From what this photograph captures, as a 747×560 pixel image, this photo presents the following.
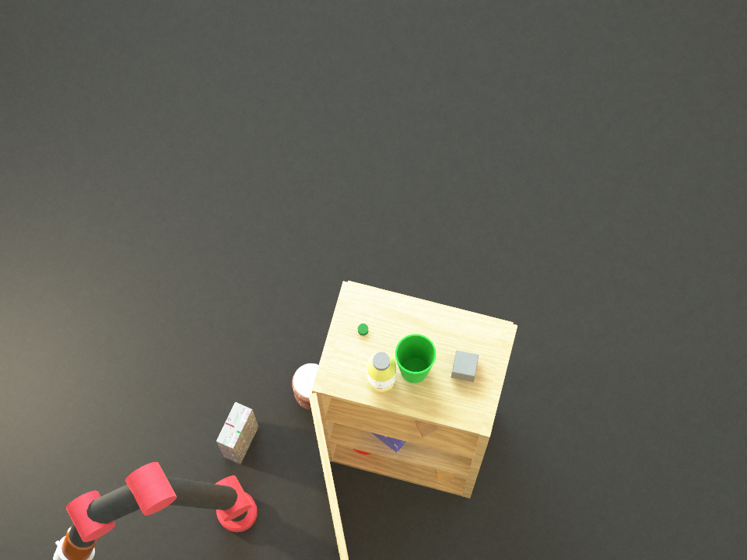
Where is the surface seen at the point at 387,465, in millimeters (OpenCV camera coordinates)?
(31, 399, 3184)

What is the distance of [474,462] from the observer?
2.818 m

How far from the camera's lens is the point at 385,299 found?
2.665m

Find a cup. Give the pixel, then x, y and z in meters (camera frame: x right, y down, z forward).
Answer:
(415,357), at (0.074, 0.137, 2.626)

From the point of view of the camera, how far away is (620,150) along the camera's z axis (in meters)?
3.428

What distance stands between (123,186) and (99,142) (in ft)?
0.409

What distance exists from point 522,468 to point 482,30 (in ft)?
3.469

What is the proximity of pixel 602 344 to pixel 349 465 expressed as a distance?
0.622 m

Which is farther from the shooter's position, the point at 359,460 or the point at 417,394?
the point at 359,460

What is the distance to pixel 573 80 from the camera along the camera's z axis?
3.485 meters

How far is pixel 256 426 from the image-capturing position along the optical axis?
10.501 ft

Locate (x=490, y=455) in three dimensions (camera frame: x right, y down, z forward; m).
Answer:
(0.254, 0.380, 3.207)

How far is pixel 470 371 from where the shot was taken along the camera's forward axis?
2580mm

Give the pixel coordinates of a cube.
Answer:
[425,428]

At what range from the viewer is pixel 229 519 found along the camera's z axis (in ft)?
9.858

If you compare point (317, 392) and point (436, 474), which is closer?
point (317, 392)

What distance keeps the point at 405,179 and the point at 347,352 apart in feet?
2.835

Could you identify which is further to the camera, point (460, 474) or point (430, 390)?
point (460, 474)

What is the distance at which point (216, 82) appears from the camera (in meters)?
3.490
